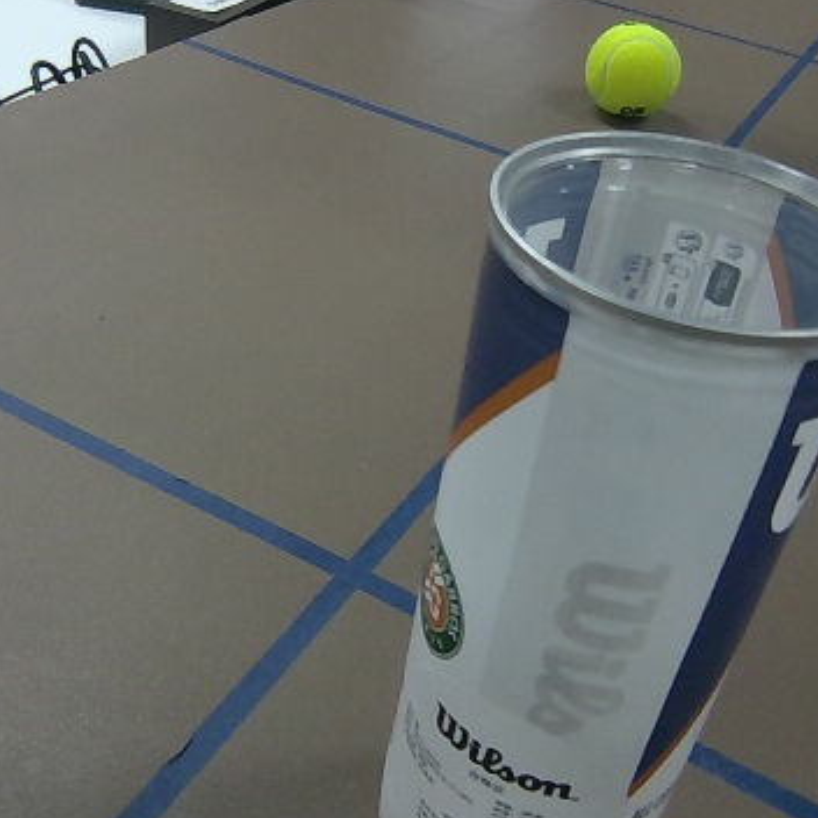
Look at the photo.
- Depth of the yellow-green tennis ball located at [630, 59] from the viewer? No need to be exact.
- 78 centimeters
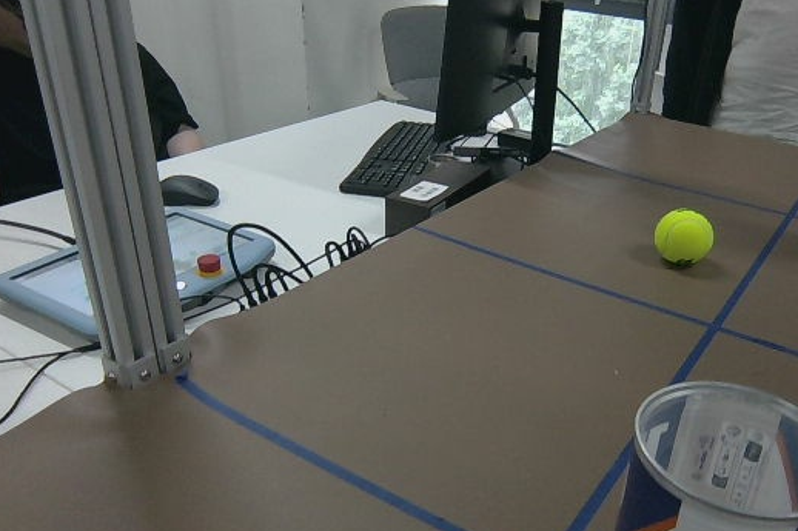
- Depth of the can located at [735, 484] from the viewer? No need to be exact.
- 30 centimeters
